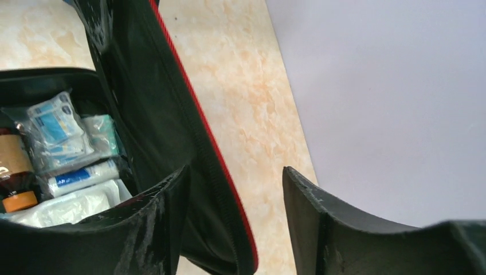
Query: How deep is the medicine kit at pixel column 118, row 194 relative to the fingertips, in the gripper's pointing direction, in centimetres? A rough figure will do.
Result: 8 cm.
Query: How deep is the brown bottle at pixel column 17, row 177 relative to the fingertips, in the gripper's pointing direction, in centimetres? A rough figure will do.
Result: 7 cm.
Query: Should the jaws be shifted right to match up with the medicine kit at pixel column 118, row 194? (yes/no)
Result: No.
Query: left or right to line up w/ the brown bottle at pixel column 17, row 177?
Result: Left.
